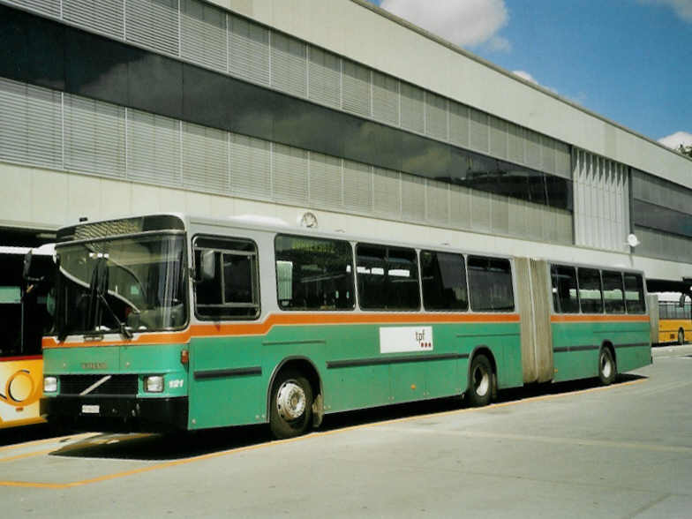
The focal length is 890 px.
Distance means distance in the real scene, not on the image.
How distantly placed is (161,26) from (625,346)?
45.1 feet

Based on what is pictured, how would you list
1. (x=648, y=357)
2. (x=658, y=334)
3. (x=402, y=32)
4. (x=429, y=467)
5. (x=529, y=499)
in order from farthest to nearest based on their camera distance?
(x=658, y=334), (x=402, y=32), (x=648, y=357), (x=429, y=467), (x=529, y=499)

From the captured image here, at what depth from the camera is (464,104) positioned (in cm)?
3231

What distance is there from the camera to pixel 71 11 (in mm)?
18528

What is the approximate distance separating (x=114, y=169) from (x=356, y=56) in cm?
985

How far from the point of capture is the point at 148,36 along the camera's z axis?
799 inches

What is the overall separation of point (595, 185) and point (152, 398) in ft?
118

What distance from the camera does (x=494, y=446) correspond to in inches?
435

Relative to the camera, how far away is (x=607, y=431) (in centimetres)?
1239

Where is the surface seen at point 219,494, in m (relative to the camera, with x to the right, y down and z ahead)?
(-1.16, 2.15, 8.11)

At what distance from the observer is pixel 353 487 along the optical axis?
832 centimetres

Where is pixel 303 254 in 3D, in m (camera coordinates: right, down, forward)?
(-0.62, -0.07, 12.78)

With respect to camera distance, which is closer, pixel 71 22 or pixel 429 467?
pixel 429 467

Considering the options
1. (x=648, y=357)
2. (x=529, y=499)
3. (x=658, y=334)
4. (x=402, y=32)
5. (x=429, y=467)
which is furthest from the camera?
(x=658, y=334)

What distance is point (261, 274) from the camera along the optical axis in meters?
11.9

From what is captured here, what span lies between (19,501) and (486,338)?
10.7 meters

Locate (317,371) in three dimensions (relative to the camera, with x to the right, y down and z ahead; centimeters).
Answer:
(-41, 161, 1282)

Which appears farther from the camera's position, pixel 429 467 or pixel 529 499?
pixel 429 467

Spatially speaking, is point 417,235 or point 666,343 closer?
point 417,235

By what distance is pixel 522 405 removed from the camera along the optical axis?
16799mm

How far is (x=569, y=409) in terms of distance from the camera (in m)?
15.8

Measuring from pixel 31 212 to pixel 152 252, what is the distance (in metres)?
7.95

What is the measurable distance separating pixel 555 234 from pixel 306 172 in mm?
17339
